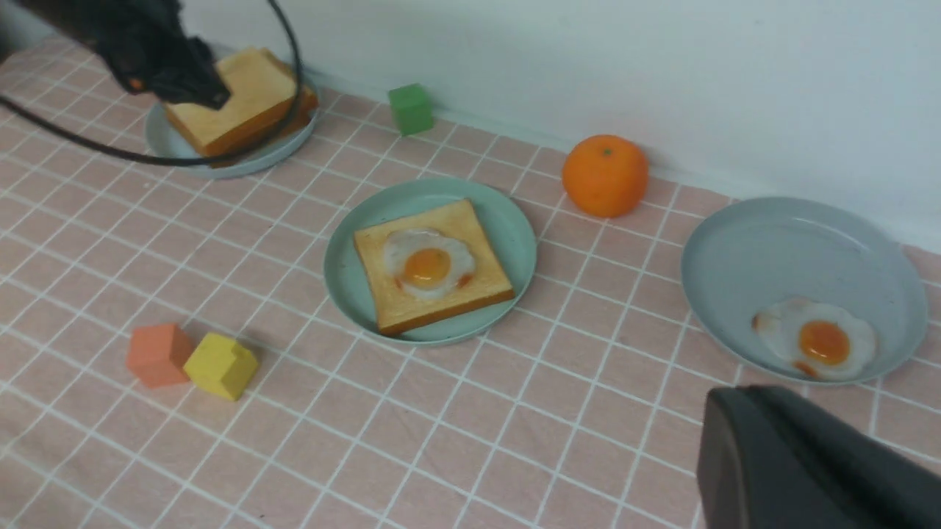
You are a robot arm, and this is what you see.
the green plate at column 426, row 193 width (real): 19.0 centimeters
est. distance the green plate at column 426, row 193 to the orange block at column 162, row 346: 27.2 centimeters
